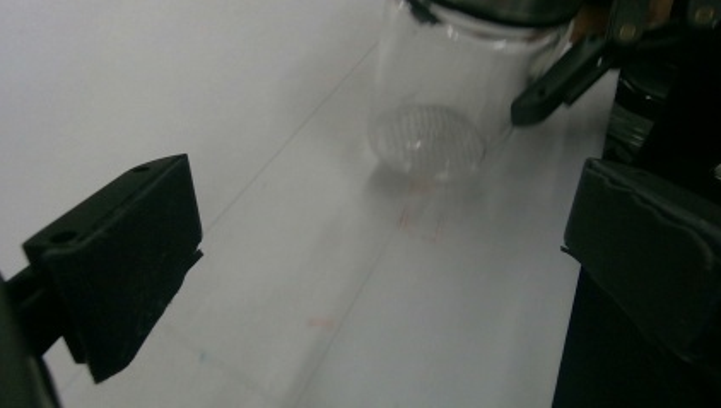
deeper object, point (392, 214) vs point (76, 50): point (76, 50)
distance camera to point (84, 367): 16.5 cm
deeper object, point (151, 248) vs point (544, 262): point (544, 262)
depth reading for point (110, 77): 26.8 cm
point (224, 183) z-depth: 22.8 cm
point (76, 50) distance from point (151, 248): 30.4 cm
